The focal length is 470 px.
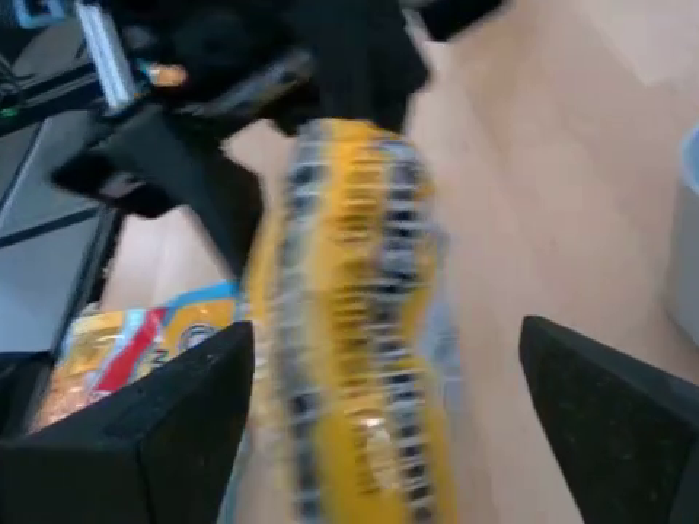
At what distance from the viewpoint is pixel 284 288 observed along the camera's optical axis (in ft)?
0.36

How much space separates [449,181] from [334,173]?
0.19m

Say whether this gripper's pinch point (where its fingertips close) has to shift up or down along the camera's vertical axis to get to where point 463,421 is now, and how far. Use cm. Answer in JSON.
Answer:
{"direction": "down", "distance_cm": 5.1}

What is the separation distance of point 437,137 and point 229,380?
264mm

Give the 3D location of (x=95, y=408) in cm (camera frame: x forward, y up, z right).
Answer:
(6.5, -2.1, -3.6)

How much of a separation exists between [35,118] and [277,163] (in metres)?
0.38

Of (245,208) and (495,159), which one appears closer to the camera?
(245,208)

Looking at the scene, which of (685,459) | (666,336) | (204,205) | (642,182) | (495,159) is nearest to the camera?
(685,459)

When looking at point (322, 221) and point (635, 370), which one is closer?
point (635, 370)

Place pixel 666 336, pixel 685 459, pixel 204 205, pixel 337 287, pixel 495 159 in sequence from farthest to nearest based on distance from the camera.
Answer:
pixel 495 159 → pixel 666 336 → pixel 204 205 → pixel 337 287 → pixel 685 459

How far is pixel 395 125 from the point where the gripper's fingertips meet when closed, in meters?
0.07

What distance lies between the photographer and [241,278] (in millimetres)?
145

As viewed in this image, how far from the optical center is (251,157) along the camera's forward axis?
372 mm

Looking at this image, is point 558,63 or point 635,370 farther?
point 558,63

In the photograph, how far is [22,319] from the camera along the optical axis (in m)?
1.58

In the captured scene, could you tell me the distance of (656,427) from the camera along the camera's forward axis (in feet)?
0.22

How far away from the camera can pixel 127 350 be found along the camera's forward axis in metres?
0.25

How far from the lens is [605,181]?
253mm

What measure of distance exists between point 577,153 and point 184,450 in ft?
0.88

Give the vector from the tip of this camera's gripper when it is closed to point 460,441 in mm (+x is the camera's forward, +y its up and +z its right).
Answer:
(94, -58, 39)

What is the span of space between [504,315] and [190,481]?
0.19 meters

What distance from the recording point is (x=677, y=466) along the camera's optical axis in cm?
6.3

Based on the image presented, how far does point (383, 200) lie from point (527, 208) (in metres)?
0.17

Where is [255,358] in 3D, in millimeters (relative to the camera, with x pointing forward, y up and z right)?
(102, -21, -20)

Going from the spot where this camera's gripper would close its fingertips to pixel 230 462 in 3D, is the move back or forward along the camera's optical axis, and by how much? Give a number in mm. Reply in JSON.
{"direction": "back", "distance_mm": 23}

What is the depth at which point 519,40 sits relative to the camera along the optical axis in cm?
34.1

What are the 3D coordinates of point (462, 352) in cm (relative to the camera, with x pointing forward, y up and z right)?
(22.6, -4.3, 5.3)
